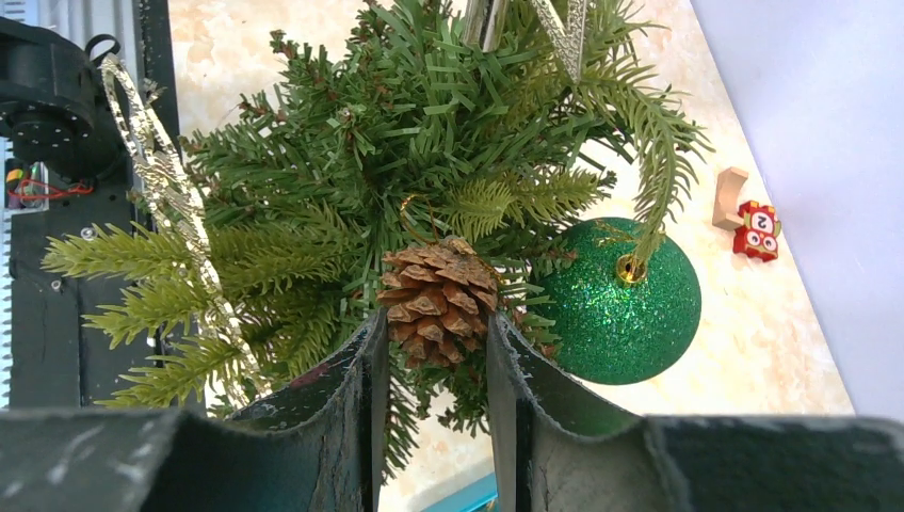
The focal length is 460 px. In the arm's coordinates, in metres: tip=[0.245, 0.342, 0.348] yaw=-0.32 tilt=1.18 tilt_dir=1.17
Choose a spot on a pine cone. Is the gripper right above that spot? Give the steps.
Pine cone: at (440, 299)
Going straight down, the gripper lands at: (440, 322)
Gap right in the picture: about -0.003 m
Gap up in the picture: about 0.003 m
Picture right, in the arm's axes = (cos(yaw), sin(yaw)) = (cos(-0.32), sin(-0.32)) = (0.949, -0.315)
Picture up, in the arm's axes = (-sin(yaw), cos(yaw)) = (0.315, 0.949)
Move = gap right * picture right + gap up * picture up = -0.003 * (0.949, -0.315) + 0.003 * (0.315, 0.949) = (-0.002, 0.004) m
Goal = tip + move = (0.245, 0.342) + (-0.002, 0.004) = (0.243, 0.346) m
Length of the move = sqrt((-0.002)^2 + 0.004^2) = 0.004 m
Lined up (within 0.02 m)? 0.004 < 0.02, so yes
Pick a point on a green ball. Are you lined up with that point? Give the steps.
Green ball: at (626, 328)
Going straight down, the gripper lands at: (440, 322)
Gap right in the picture: about 0.079 m
Gap up in the picture: about 0.004 m
Picture right, in the arm's axes = (cos(yaw), sin(yaw)) = (cos(-0.32), sin(-0.32)) = (0.949, -0.315)
Picture up, in the arm's axes = (-sin(yaw), cos(yaw)) = (0.315, 0.949)
Move = gap right * picture right + gap up * picture up = 0.079 * (0.949, -0.315) + 0.004 * (0.315, 0.949) = (0.076, -0.021) m
Goal = tip + move = (0.245, 0.342) + (0.076, -0.021) = (0.321, 0.321) m
Length of the move = sqrt(0.076^2 + (-0.021)^2) = 0.079 m
Lined up (within 0.02 m)? 0.079 >= 0.02, so no
